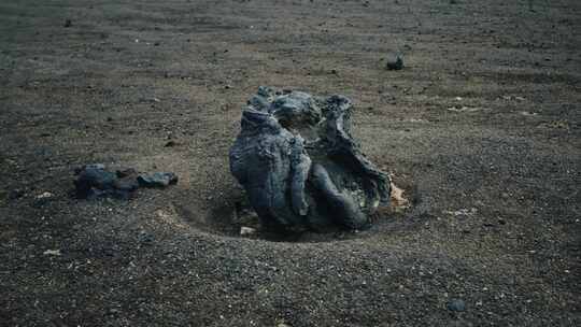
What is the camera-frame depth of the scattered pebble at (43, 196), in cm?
586.3
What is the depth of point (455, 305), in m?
4.168
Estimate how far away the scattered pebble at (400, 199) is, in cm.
579.7
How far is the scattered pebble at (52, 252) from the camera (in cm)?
489.1
